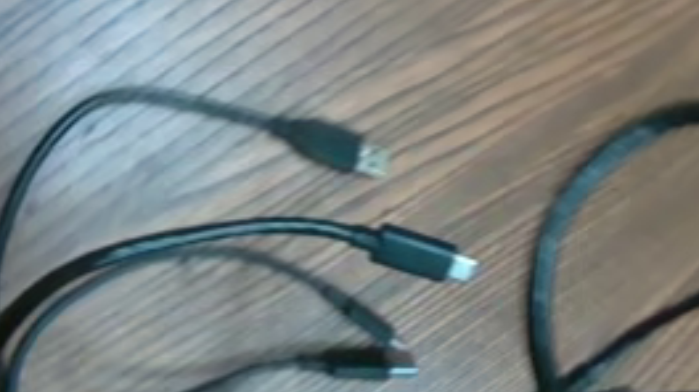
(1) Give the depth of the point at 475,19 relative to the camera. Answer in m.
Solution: 0.382 m.
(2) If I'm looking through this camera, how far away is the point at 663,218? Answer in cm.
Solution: 41.9 cm.
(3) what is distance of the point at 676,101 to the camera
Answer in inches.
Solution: 16.5 in.
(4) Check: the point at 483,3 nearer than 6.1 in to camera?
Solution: No.
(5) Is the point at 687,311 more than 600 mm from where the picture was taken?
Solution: No.
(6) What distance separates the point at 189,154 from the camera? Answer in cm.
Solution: 34.8 cm.
